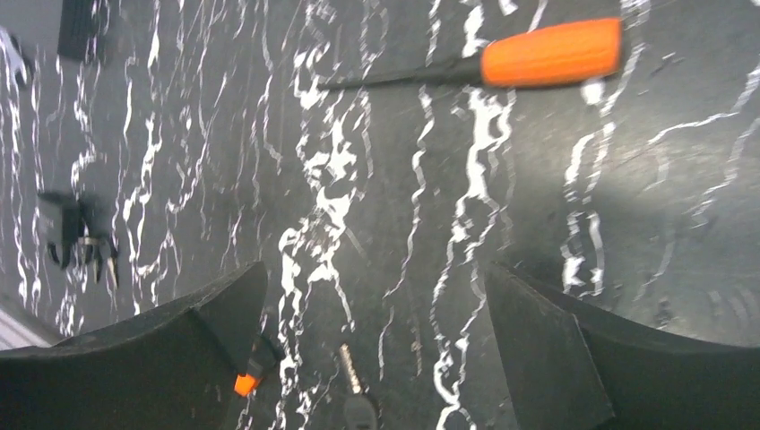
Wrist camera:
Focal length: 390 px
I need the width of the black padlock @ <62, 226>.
approximately 4.7 cm
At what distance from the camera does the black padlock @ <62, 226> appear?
approximately 42.0 cm
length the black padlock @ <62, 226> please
approximately 8.8 cm
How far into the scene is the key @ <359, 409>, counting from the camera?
approximately 28.2 cm
